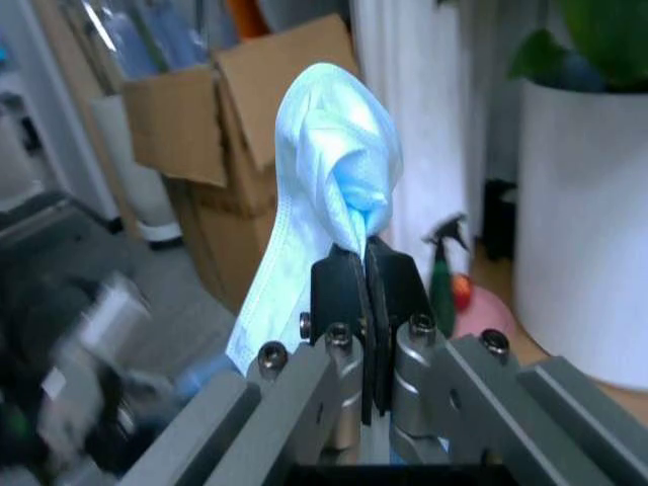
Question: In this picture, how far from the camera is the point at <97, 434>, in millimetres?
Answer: 265 millimetres

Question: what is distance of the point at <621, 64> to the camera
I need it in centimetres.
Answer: 32.4 centimetres

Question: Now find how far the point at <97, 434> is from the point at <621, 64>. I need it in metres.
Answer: 0.555 metres

